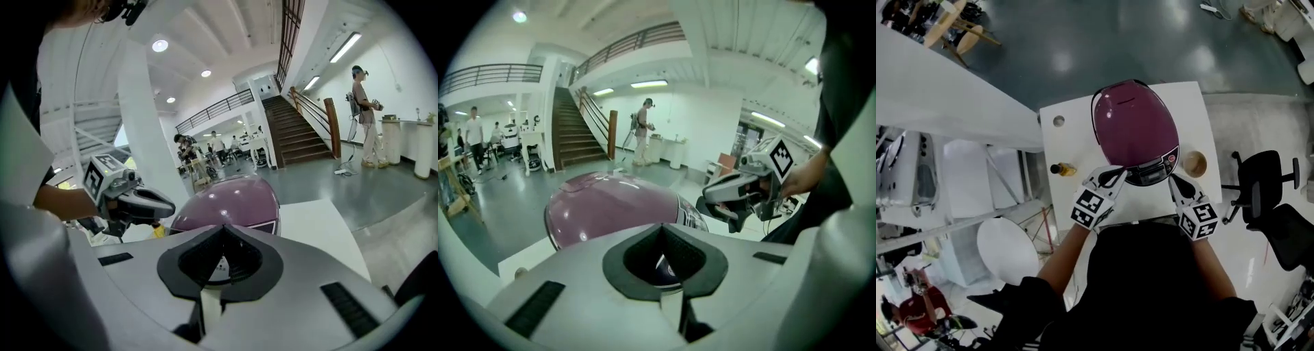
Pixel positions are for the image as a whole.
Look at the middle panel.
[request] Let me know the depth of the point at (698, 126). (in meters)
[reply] About 2.606 m.
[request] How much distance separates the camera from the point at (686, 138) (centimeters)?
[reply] That's 256.6 cm.
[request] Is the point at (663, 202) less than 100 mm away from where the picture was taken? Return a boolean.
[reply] false
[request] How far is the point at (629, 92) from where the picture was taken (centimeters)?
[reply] Somewhere near 318.7 cm.
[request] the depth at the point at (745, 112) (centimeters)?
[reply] 274.4 cm, roughly.
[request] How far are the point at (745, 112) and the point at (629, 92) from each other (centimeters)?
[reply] I get 434.4 cm.
